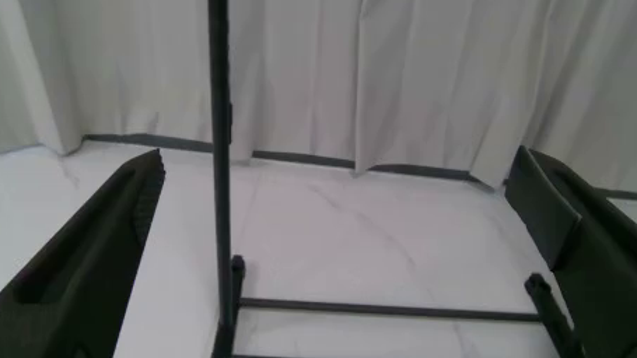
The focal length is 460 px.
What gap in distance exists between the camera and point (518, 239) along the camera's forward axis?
49.81 inches

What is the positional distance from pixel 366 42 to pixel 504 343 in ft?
2.714

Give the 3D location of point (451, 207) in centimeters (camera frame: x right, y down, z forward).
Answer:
(39.1, 8.5, 135.9)

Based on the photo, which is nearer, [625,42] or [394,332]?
[394,332]

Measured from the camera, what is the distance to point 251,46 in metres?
1.312

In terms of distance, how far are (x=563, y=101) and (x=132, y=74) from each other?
1252 millimetres

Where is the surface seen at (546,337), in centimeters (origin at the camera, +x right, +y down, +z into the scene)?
(49.0, 34.2, 99.3)

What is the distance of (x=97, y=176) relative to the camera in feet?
4.266

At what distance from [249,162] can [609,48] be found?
1.036m

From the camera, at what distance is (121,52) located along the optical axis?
4.371 feet

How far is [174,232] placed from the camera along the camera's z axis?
116.3 centimetres

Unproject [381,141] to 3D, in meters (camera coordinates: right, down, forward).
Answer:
(0.196, -0.115, 1.434)

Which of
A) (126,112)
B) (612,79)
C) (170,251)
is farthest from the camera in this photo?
(126,112)

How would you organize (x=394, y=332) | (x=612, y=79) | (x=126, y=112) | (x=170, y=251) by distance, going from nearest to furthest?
(x=394, y=332) → (x=170, y=251) → (x=612, y=79) → (x=126, y=112)

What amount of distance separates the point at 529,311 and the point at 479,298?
0.113 metres

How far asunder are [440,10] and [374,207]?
22.66 inches

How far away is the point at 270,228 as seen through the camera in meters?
1.211

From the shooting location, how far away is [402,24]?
1.274 meters

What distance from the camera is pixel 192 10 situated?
126.4cm

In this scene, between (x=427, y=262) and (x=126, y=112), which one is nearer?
(x=427, y=262)

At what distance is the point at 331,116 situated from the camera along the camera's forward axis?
142.3 centimetres

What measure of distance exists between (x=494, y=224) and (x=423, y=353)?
530 millimetres
